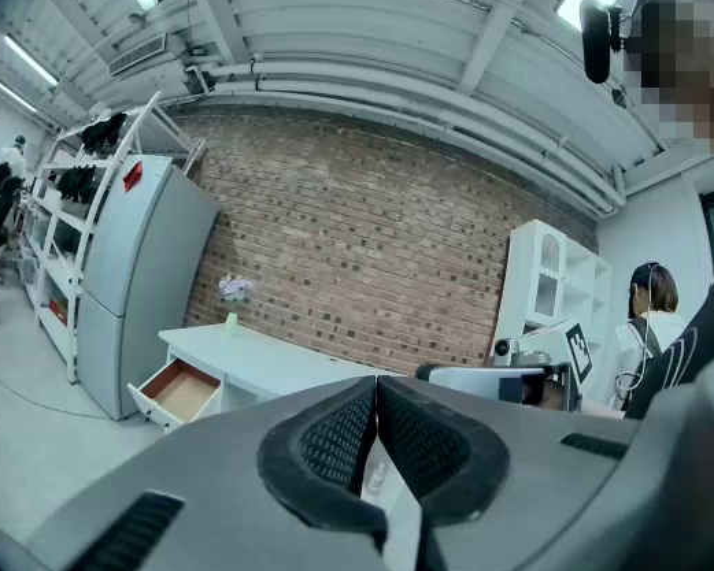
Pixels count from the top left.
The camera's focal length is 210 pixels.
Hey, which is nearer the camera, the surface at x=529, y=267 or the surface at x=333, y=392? surface at x=333, y=392
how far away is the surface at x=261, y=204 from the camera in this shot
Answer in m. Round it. 1.5
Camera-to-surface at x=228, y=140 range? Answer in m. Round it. 1.5
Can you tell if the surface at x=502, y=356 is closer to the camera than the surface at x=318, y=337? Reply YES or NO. YES
